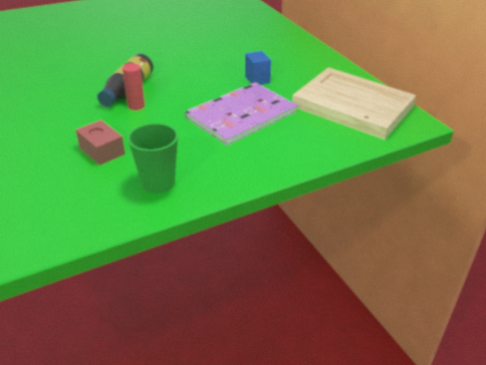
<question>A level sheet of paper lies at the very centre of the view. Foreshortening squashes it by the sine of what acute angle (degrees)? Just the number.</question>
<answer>39</answer>
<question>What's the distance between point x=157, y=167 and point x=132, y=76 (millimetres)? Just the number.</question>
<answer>251</answer>
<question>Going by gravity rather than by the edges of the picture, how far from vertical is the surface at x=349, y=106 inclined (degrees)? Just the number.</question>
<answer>90</answer>
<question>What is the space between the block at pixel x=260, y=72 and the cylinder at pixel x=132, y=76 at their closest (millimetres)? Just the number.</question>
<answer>215</answer>
